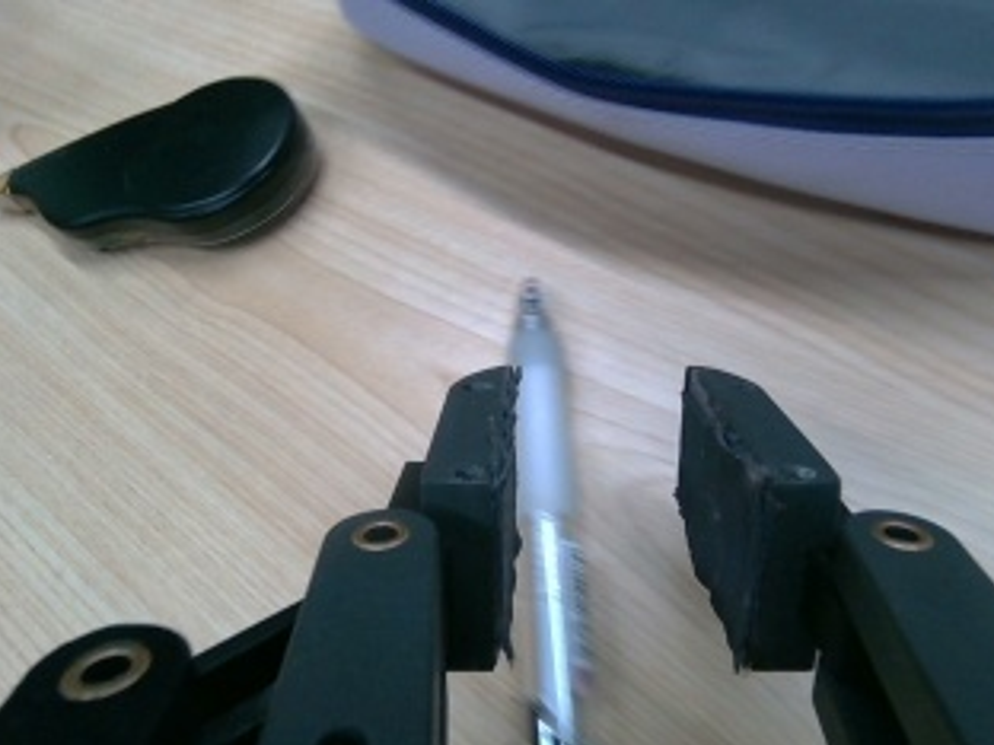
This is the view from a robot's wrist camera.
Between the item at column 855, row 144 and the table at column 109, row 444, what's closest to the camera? The item at column 855, row 144.
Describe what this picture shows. A black two-jawed gripper is over a pen on a light wood-grain surface, with a glossy black object to the left and a pale purple item with dark blue trim at the top.
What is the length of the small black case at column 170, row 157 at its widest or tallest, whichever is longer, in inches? 2.6 inches.
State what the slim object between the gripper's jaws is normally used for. It is normally used for writing.
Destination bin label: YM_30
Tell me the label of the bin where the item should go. The item should go in the bin labelled YM_30.
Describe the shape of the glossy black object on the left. Rounded teardrop, narrower at one end
